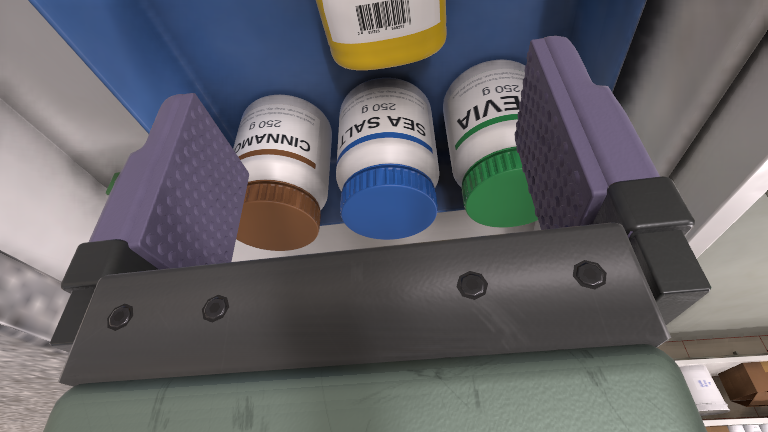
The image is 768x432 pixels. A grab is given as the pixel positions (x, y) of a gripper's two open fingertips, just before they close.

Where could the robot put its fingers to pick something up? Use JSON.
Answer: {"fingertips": [[327, 180], [446, 178]]}

